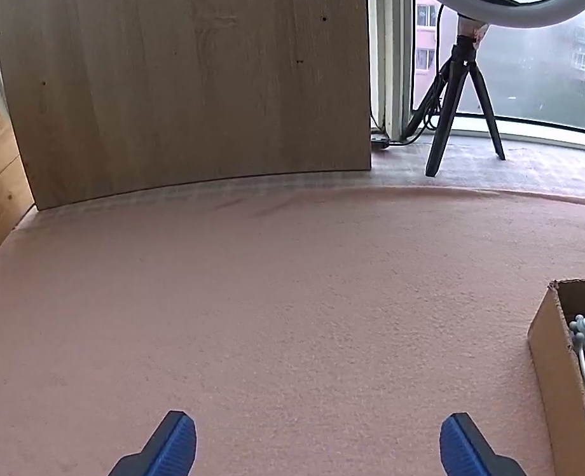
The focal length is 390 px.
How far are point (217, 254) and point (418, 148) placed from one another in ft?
1.12

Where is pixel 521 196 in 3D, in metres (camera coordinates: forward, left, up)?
(0.435, -0.286, 0.064)

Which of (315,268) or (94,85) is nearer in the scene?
(315,268)

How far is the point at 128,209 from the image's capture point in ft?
1.66

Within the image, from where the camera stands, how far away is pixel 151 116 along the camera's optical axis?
19.63 inches

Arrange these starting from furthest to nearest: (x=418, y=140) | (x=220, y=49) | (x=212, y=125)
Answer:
(x=418, y=140), (x=212, y=125), (x=220, y=49)

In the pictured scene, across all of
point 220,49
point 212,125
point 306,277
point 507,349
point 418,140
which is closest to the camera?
point 507,349

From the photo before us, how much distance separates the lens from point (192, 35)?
44.5cm

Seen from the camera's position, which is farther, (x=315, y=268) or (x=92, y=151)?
(x=92, y=151)

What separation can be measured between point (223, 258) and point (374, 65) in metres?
0.37

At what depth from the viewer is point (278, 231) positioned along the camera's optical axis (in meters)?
0.42

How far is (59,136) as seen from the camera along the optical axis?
517 mm

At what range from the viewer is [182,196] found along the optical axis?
51.2 centimetres

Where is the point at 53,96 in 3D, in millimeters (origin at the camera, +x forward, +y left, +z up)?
(489, 358, 231)

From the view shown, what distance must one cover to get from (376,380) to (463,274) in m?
0.14

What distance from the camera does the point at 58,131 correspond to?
513 millimetres

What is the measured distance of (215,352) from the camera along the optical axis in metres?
0.30

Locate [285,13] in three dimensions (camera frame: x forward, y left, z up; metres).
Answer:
(0.426, 0.013, 0.279)

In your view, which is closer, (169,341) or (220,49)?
(169,341)

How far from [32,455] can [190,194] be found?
366 mm

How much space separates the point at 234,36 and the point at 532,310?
44.8cm

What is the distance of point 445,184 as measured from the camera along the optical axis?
1.530 ft

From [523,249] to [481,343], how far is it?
0.14m
